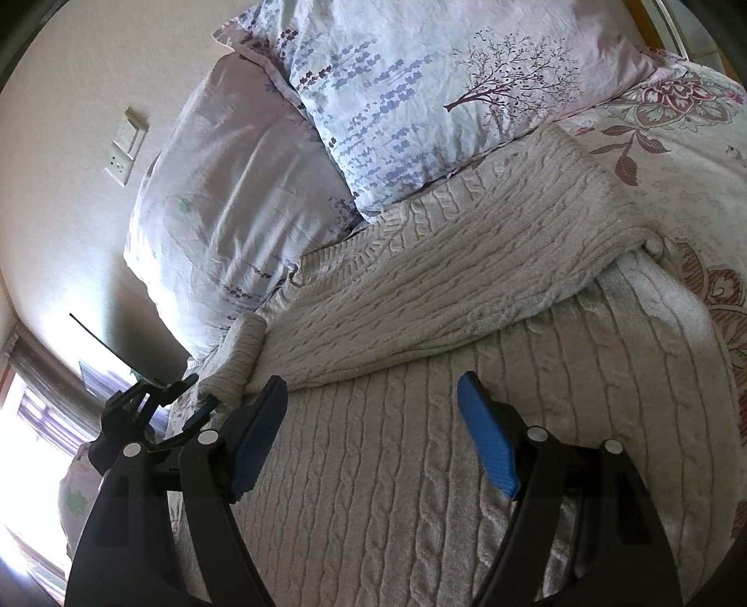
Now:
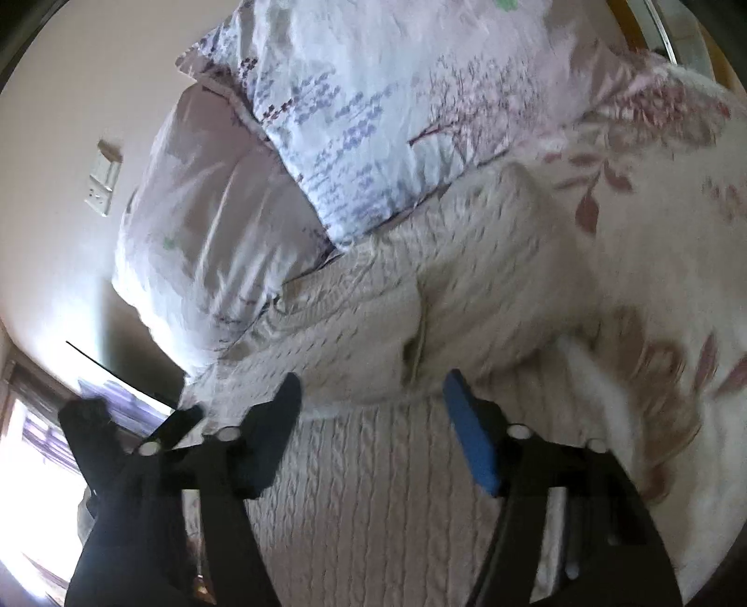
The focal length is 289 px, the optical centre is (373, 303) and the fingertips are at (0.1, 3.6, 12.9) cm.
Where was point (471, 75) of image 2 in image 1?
[508, 48]
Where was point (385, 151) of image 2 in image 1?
[423, 115]
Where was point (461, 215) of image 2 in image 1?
[500, 172]
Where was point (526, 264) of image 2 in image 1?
[577, 199]
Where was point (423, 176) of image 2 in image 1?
[459, 142]
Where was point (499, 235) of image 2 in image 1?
[543, 180]
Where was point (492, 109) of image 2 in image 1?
[528, 80]
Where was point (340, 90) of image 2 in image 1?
[380, 58]
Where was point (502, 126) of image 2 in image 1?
[537, 98]
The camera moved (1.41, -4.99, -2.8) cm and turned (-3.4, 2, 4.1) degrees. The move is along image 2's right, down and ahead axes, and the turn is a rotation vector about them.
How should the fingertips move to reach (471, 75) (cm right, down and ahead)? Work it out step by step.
Same point in image 1: (508, 48)
Lens distortion: too large to triangulate
Depth by eye ≈ 17.4 cm
Right of the camera ≈ 8.2 cm
Down from the camera ≈ -19.0 cm
From the fingertips = (right, down, depth) − fingertips = (8.2, -19.0, 17.4) − (0.1, 3.6, 12.9) = (8.1, -22.6, 4.5) cm
Between the fingers? no
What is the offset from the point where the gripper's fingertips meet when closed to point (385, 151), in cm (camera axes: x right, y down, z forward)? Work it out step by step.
Same point in image 1: (423, 115)
Lens distortion: too large to triangulate
Depth by eye ≈ 24.4 cm
Right of the camera ≈ 1.2 cm
Down from the camera ≈ -14.2 cm
From the fingertips = (right, down, depth) − fingertips = (1.2, -14.2, 24.4) − (0.1, 3.6, 12.9) = (1.1, -17.8, 11.5) cm
Between the fingers? no
